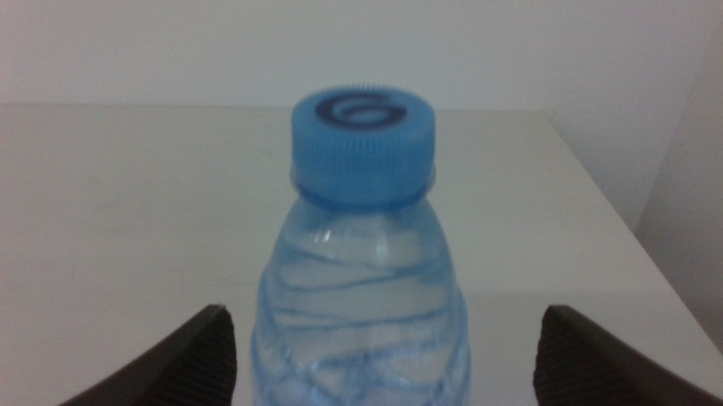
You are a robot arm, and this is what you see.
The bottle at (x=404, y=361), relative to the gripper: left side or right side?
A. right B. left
A.
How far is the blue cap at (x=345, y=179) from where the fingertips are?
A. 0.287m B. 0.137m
A.
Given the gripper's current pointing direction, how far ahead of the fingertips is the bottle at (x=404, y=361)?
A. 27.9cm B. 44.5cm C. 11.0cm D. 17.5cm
C.
